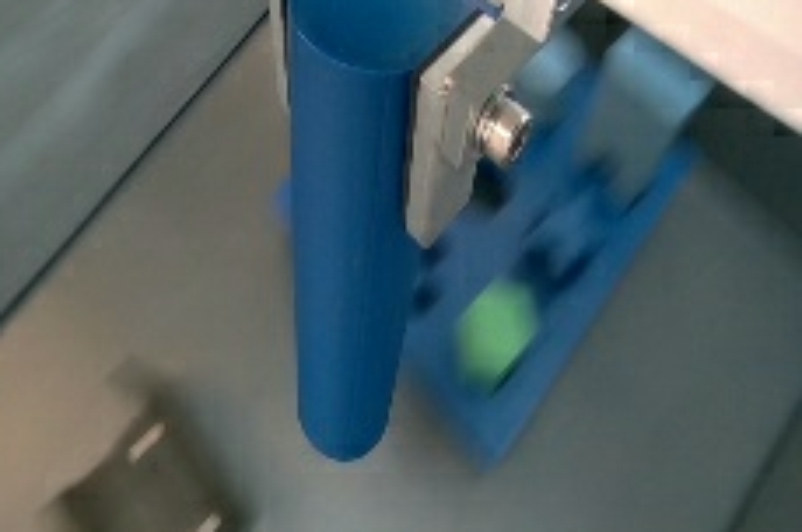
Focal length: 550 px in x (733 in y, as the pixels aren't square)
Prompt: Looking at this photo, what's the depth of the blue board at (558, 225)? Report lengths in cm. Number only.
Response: 35.6

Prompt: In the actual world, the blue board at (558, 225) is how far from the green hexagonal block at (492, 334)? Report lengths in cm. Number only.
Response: 7.1

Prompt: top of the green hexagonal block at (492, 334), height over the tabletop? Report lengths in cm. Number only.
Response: 9.9

